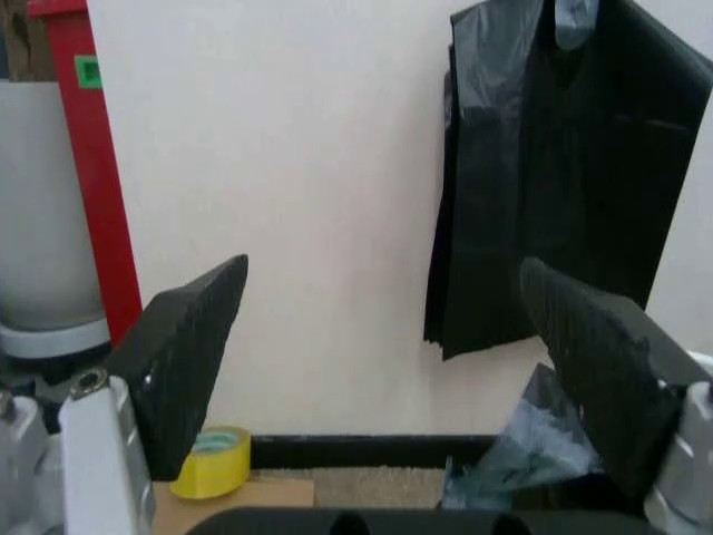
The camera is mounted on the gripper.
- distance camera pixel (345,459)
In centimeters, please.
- 63.9 cm
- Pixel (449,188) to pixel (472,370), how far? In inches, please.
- 10.4 in
